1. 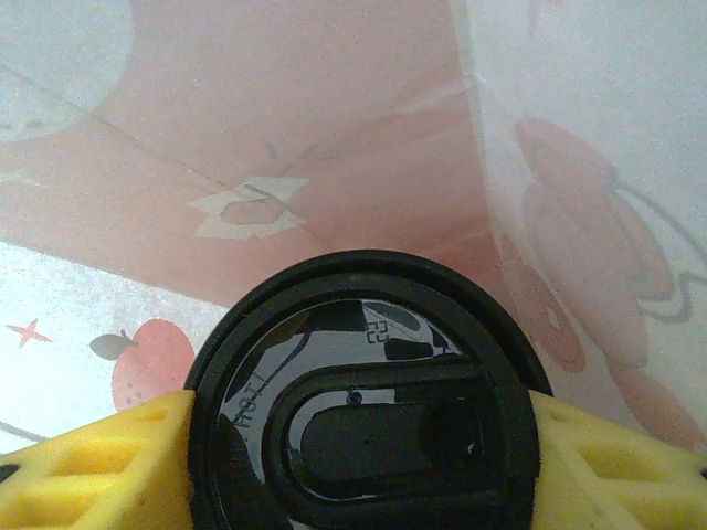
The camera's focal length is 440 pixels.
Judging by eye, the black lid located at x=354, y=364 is 0.094 metres from the camera.
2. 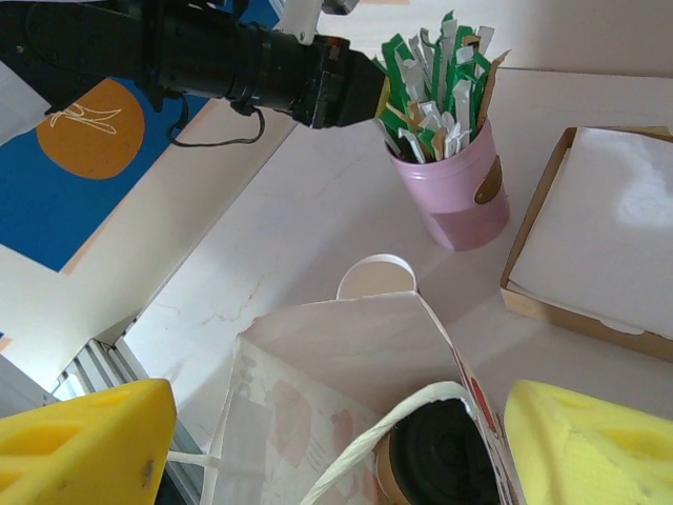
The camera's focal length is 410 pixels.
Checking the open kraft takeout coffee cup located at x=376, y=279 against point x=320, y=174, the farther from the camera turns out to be point x=320, y=174.
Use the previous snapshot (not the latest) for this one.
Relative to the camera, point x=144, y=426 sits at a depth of 0.077 metres.
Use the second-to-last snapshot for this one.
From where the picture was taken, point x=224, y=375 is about 0.095 metres away.
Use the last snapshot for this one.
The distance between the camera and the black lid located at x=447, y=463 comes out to 0.288 metres.
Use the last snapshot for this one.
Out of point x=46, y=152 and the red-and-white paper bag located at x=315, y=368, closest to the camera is the red-and-white paper bag located at x=315, y=368.
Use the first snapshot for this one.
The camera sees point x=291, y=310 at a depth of 0.099 metres.
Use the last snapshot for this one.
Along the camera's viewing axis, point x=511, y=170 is 0.532 metres out.
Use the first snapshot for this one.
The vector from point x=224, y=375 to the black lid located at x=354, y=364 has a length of 0.028 metres.
